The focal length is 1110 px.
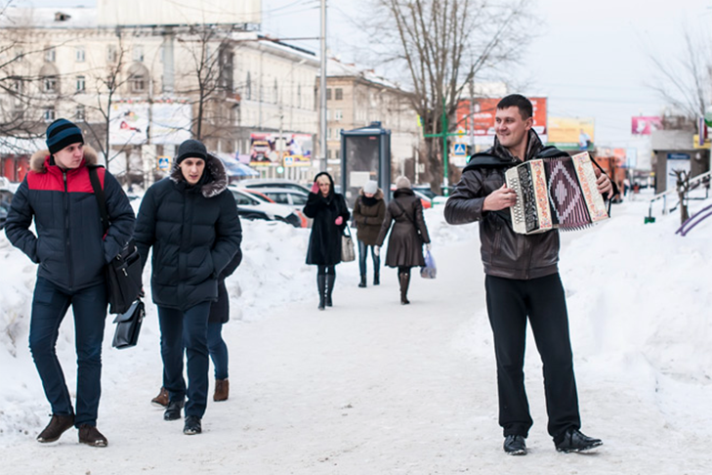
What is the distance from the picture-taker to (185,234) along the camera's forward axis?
6578 mm

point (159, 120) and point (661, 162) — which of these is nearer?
point (159, 120)

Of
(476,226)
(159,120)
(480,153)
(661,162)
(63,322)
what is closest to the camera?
(480,153)

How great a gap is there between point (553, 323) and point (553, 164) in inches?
32.6

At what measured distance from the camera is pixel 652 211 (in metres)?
38.6

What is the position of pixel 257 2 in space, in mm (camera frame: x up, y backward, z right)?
(12811, -60719, -5380)

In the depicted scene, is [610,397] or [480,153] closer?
[480,153]

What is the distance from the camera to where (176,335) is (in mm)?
6898

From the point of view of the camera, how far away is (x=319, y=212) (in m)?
13.6

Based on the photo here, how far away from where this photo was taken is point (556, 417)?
226 inches

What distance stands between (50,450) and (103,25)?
7089cm

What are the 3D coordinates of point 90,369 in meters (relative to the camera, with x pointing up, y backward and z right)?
(-0.73, -6.16, -1.47)

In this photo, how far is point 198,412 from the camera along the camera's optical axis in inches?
260

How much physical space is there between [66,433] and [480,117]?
6625cm

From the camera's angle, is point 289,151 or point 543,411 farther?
point 289,151

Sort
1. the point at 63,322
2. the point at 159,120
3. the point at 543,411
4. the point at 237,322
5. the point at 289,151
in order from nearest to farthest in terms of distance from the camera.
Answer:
the point at 543,411 < the point at 63,322 < the point at 237,322 < the point at 159,120 < the point at 289,151

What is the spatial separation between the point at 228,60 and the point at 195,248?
2093 cm

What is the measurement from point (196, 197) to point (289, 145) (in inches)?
2700

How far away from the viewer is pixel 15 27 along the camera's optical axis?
99.3ft

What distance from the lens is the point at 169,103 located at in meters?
45.3

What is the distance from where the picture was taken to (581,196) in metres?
5.50

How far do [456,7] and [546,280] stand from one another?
1696 inches

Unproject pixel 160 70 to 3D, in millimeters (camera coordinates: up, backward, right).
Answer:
(11864, -79312, -13916)
